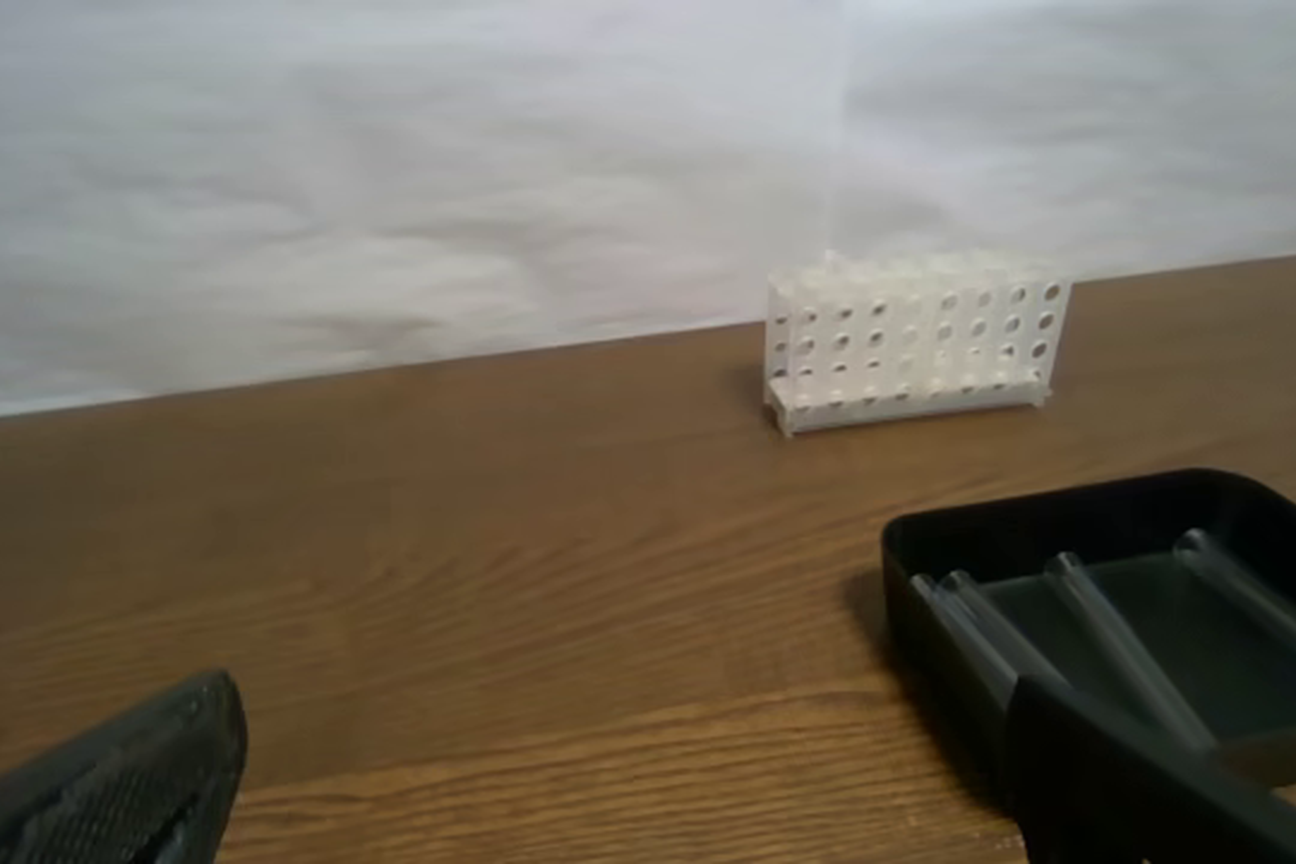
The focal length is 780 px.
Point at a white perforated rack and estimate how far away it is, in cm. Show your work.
Pixel: (903, 337)
Opposite edges: (767, 347), (1060, 336)
Size in pixels = sqrt((1060 - 767)^2 + (347 - 336)^2) = 293 px
Real size ≈ 18.8 cm
Depth = focal length * real size / size in pixels = 780 * 18.8 / 293 = 50.0 cm
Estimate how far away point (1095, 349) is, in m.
0.574
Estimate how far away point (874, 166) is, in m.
0.611
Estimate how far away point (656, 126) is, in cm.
56.9
